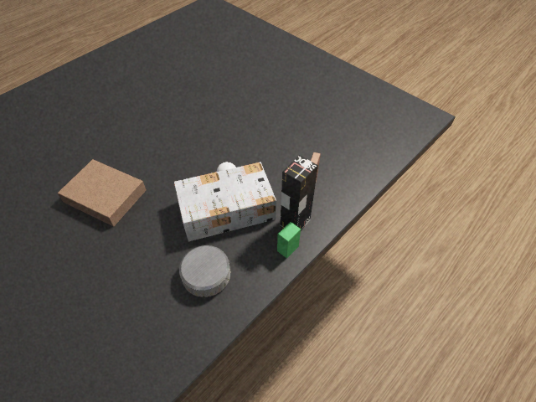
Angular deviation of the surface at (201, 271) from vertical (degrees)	90
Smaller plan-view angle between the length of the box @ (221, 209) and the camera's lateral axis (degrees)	17
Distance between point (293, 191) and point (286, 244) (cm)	10
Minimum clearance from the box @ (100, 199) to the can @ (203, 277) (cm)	17
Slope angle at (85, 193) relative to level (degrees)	0
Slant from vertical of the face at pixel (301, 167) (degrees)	90
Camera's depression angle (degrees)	53
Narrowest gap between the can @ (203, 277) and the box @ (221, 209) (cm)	3
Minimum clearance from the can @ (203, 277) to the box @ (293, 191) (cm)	12
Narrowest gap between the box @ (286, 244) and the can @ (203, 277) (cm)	9
